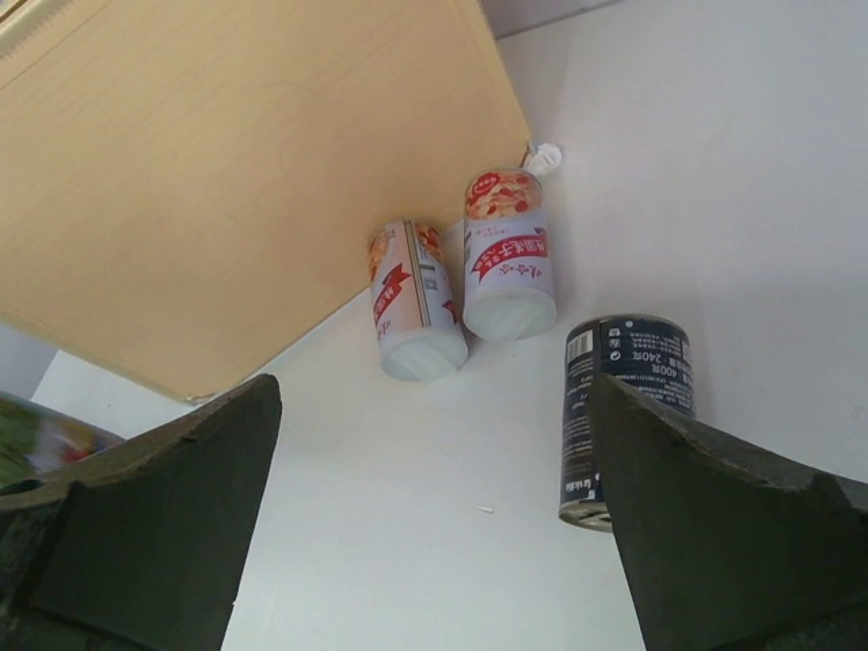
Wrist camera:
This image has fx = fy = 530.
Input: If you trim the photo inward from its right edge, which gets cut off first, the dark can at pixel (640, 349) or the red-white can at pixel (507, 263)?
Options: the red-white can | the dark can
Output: the dark can
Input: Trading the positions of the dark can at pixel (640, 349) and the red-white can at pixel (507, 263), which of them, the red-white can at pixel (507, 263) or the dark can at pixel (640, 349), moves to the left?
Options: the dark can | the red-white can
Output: the dark can
